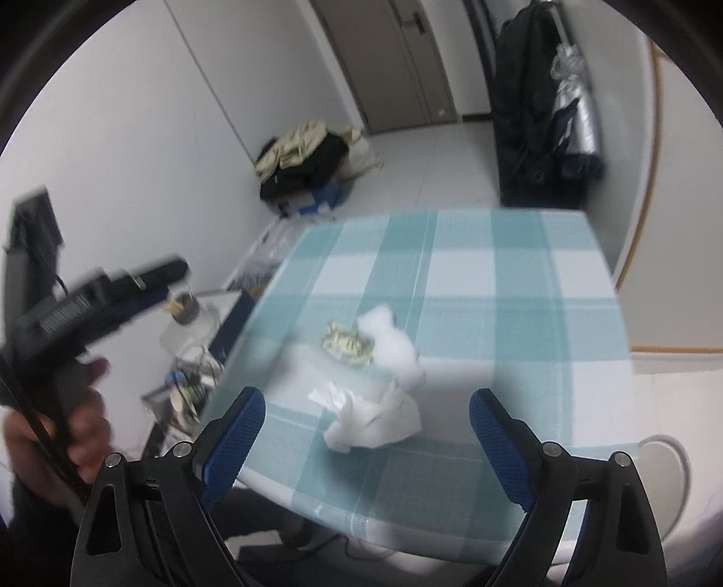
* **spatial distance the surface at (152,243) to the surface at (342,361):** 0.984 metres.
* **the surface at (136,264) or the surface at (342,361) in front:** The surface at (342,361).
* **the surface at (493,199) ↔ the surface at (396,91) distance:** 1.615 metres.
* **the surface at (396,91) depth:** 1.802 metres.
* **farthest of the surface at (395,431) and the surface at (538,224):** The surface at (538,224).
* **depth reading for the surface at (152,243):** 0.789 metres.
